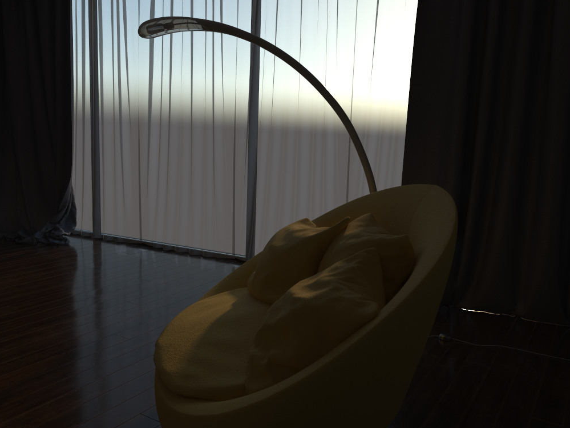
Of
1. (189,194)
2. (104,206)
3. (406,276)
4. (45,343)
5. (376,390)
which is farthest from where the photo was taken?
(104,206)

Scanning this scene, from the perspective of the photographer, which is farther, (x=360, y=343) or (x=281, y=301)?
(x=281, y=301)

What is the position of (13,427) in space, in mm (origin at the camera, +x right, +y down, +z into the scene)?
(-1054, 833, 2103)

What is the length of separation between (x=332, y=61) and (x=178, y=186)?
1.92m

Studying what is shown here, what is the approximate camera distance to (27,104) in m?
5.53

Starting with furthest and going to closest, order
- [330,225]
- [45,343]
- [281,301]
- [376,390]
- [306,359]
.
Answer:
[45,343] > [330,225] > [281,301] > [306,359] > [376,390]

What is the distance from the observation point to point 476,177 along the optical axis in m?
3.21

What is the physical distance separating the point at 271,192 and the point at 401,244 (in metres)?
2.68

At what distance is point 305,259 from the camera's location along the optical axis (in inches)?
83.3

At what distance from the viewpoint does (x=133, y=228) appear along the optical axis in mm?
5225

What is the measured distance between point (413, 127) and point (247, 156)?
1.60m

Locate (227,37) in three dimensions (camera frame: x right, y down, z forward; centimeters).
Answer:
(-50, -154, 444)

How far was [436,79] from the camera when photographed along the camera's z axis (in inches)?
130

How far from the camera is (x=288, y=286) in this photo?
2.16m

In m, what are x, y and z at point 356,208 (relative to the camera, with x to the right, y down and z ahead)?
(0.36, -0.03, 2.54)

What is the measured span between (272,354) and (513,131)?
231 centimetres

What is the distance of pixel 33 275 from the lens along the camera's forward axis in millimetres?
4160

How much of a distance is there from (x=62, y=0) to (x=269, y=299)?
14.0 ft

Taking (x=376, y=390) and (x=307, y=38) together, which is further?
(x=307, y=38)

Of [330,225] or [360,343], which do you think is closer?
[360,343]

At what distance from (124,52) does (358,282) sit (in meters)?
4.18

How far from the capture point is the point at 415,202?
2112mm

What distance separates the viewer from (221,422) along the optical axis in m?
1.40
